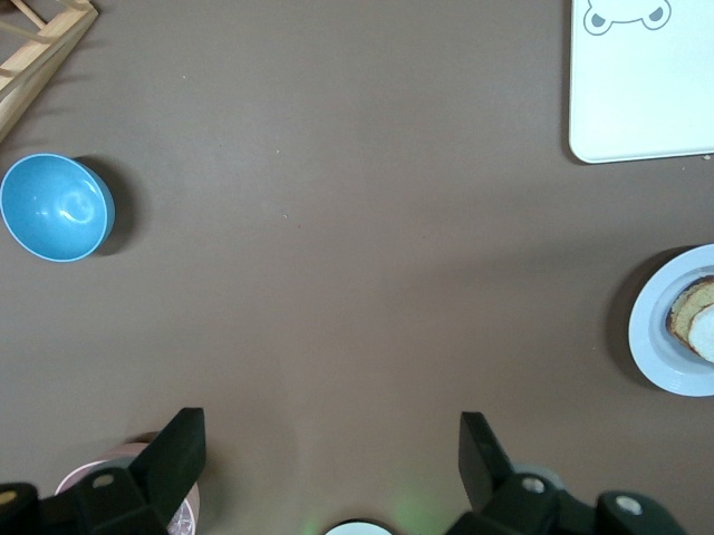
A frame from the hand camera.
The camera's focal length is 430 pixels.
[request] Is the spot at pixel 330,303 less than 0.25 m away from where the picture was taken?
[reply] nope
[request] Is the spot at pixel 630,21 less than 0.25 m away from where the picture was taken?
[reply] nope
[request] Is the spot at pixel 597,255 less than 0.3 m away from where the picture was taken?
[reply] nope
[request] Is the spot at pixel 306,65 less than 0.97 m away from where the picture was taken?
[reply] yep
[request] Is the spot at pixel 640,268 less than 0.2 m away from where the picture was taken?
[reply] nope
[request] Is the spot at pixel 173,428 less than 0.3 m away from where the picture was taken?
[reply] yep
